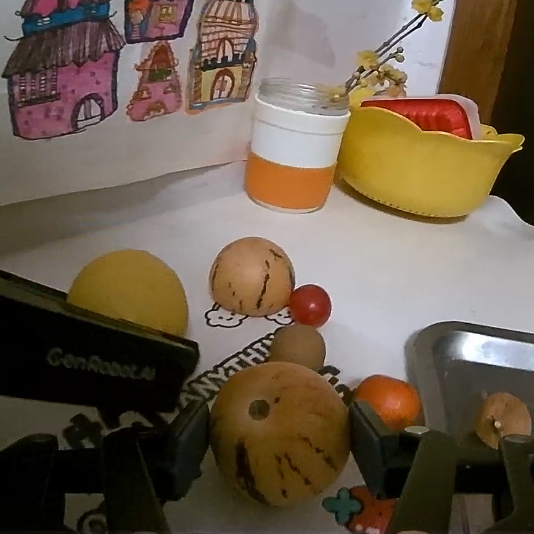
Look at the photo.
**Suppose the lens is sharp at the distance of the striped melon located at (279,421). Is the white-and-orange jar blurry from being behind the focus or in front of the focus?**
behind the focus

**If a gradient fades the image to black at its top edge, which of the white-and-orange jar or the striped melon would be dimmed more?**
the white-and-orange jar

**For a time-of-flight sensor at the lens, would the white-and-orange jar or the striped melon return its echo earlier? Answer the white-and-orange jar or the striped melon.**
the striped melon

